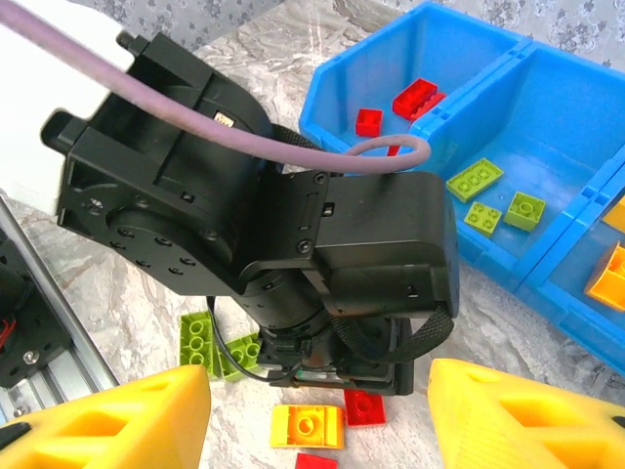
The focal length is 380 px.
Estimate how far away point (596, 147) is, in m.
0.434
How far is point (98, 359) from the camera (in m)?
0.382
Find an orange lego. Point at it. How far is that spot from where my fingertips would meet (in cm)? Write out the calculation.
Where the fingertips would meet: at (318, 379), depth: about 9.3 cm
Orange lego: at (308, 427), depth: about 31.5 cm
Ahead = object depth - fingertip depth = 31.5 - 9.3 = 22.2 cm
Right of the fingertips: about -0.6 cm
Down from the fingertips: about 12.4 cm
Total distance = sqrt(ahead^2 + right^2 + down^2) = sqrt(22.2^2 + (-0.6)^2 + 12.4^2) = 25.4 cm
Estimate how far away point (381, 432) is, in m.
0.325
